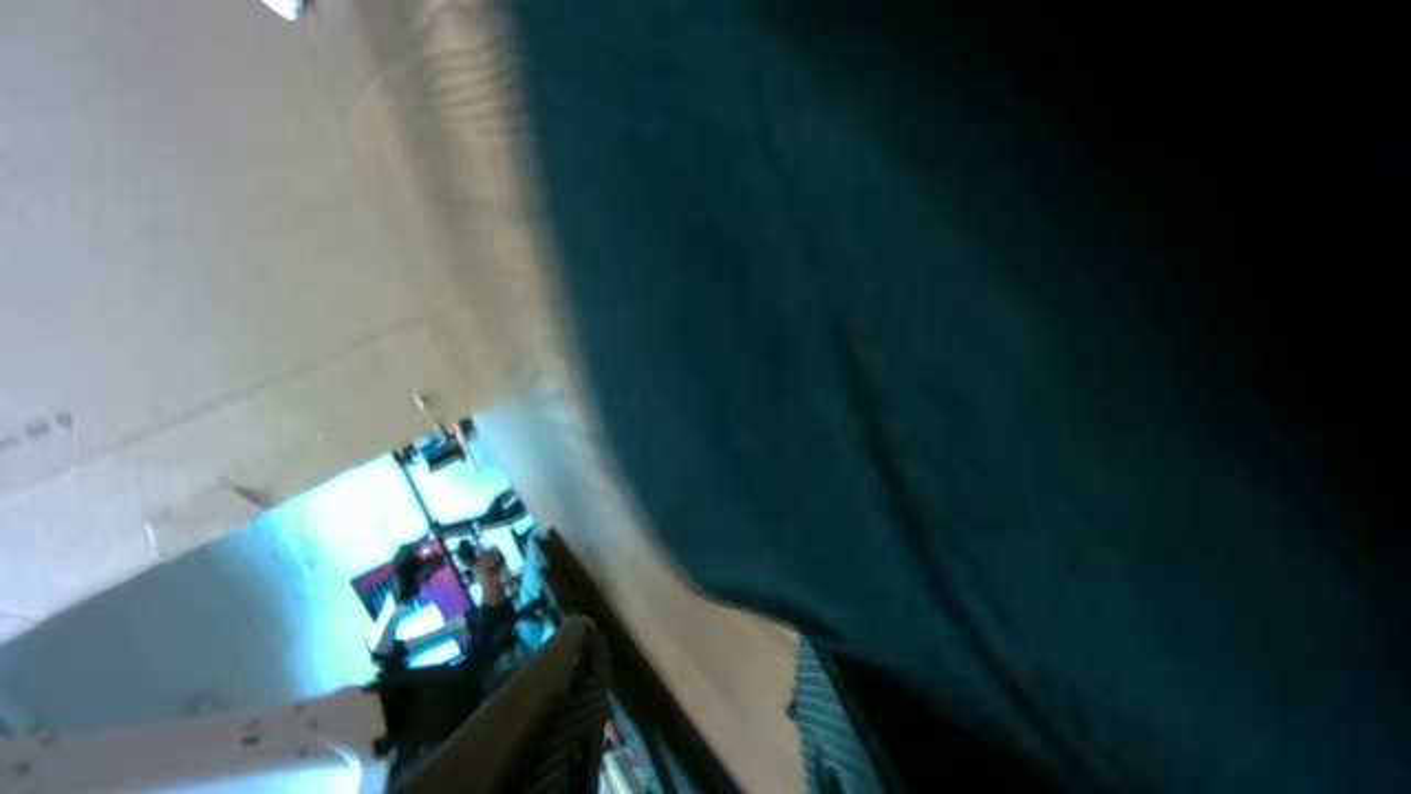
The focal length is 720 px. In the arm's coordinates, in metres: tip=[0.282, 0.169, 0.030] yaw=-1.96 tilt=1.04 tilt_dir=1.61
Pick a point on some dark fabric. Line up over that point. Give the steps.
Dark fabric: at (982, 301)
Going straight down, the gripper lands at: (946, 503)
Gap right in the image: about -0.005 m (as if seen from straight overhead; perspective puts the point's pixel right of the landing spot)
Gap up in the image: about 0.037 m
Image right, in the arm's axes = (cos(yaw), sin(yaw)) = (cos(-1.96), sin(-1.96)) = (-0.379, -0.925)
Image up, in the arm's axes = (-sin(yaw), cos(yaw)) = (0.925, -0.379)
Move = gap right * image right + gap up * image up = -0.005 * (-0.379, -0.925) + 0.037 * (0.925, -0.379) = (0.036, -0.009) m
Goal = tip + move = (0.282, 0.169) + (0.036, -0.009) = (0.318, 0.160) m
Distance to move = sqrt(0.036^2 + (-0.009)^2) = 0.037 m
Lined up before moving (within 0.02 m)? 0.037 >= 0.02, so no
